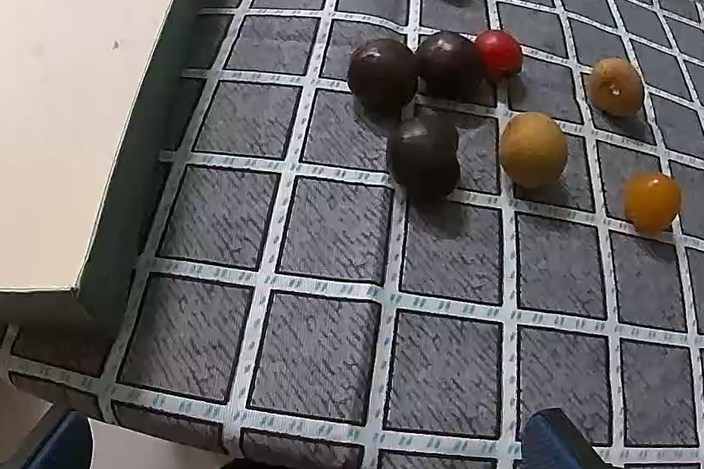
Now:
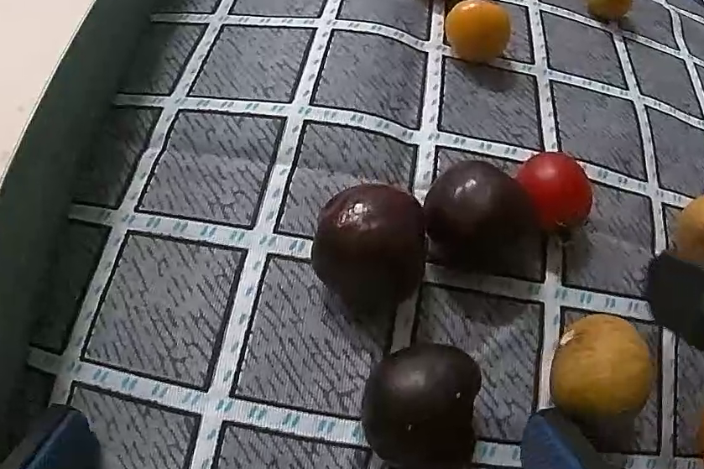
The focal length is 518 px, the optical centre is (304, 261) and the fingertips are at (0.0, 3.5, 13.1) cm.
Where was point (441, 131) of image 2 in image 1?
[422, 27]
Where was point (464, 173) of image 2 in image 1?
[439, 36]
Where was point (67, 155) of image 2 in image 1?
[181, 39]
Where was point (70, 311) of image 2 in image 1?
[181, 126]
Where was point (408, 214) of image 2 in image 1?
[405, 56]
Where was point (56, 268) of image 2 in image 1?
[174, 104]
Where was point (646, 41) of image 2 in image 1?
out of view
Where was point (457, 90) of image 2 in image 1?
[432, 6]
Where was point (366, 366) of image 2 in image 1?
[386, 144]
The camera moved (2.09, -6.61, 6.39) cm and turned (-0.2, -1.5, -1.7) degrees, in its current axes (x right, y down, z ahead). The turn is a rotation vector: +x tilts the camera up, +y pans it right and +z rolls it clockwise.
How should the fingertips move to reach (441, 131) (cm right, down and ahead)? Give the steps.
In image 1: (422, 27)
Lens distortion: too large to triangulate
Estimated depth ≈ 14.8 cm
Right of the camera ≈ 4.1 cm
Down from the camera ≈ -3.9 cm
From the fingertips = (right, down, depth) - fingertips = (4.1, -3.9, 14.8) - (0.0, 3.5, 13.1) = (4.1, -7.4, 1.7) cm
Between the fingers? no
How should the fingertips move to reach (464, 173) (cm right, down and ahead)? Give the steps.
In image 1: (439, 36)
Lens distortion: too large to triangulate
Estimated depth ≈ 12.0 cm
Right of the camera ≈ 3.9 cm
Down from the camera ≈ -2.1 cm
From the fingertips = (right, down, depth) - fingertips = (3.9, -2.1, 12.0) - (0.0, 3.5, 13.1) = (3.9, -5.6, -1.1) cm
Between the fingers? no
